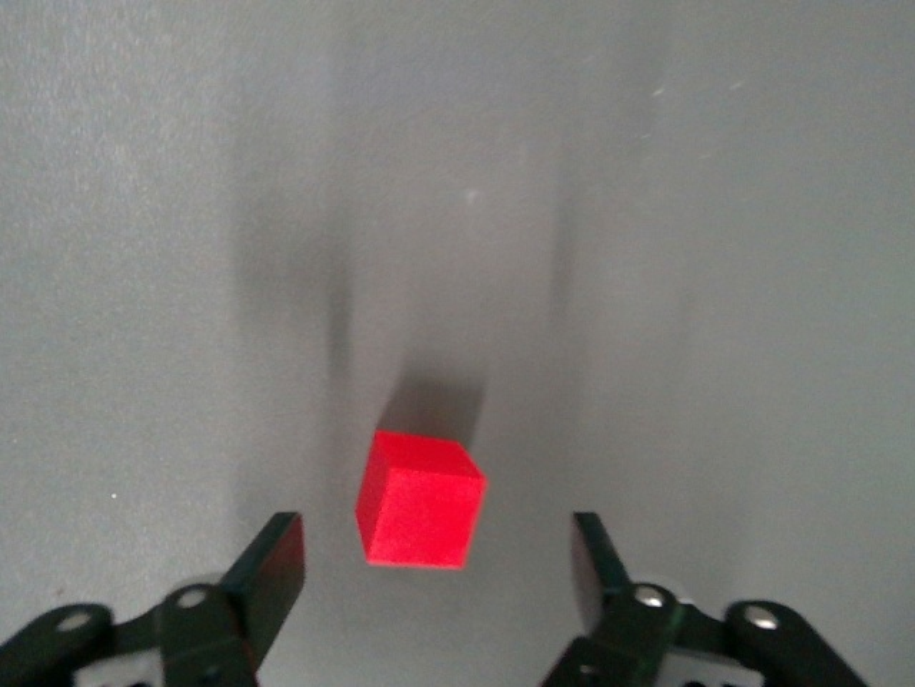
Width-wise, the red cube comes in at 44 mm.
